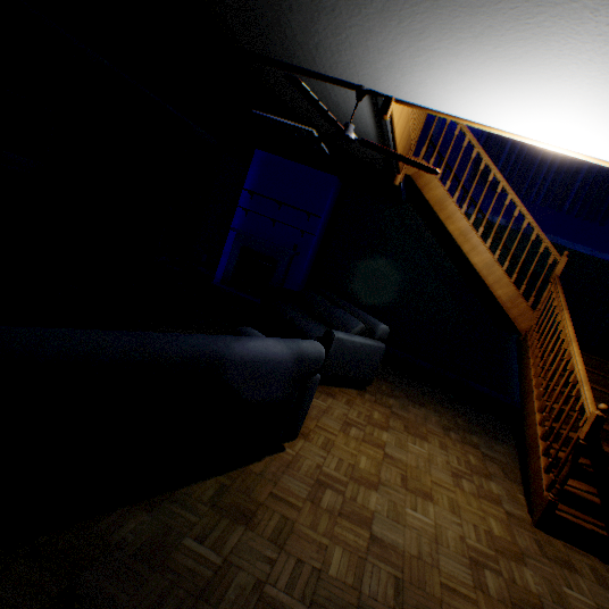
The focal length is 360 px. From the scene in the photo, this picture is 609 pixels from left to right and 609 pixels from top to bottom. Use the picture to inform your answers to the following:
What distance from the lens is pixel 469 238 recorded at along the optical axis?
5765mm

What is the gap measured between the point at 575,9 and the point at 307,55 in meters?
2.14

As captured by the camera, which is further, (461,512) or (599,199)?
(599,199)

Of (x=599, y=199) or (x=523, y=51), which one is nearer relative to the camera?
(x=523, y=51)

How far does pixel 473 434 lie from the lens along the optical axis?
5038 millimetres

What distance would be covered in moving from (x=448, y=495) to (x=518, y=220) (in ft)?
20.8

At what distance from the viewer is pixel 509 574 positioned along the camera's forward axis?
2500 mm

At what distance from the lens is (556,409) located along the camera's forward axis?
3756 millimetres

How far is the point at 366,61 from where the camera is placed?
9.82 feet

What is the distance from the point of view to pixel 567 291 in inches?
284

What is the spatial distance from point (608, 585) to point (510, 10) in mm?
4182

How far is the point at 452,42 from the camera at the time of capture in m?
2.34

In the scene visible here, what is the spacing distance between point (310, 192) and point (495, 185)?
3.88 m

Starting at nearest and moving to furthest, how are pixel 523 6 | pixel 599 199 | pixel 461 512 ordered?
pixel 523 6 < pixel 461 512 < pixel 599 199

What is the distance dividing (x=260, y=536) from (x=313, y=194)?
7.08 m

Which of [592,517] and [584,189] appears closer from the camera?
[592,517]

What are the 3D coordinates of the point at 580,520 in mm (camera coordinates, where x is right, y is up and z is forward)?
(2646, -2077, 3241)

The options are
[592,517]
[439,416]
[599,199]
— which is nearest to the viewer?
[592,517]

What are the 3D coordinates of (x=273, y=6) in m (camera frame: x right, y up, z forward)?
(-0.22, 2.18, 2.78)

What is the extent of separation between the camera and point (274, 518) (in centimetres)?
231

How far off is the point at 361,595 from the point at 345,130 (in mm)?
3593

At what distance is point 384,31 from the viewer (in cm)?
252

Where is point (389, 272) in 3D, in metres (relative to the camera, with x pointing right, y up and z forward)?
(1.97, 0.73, 8.30)
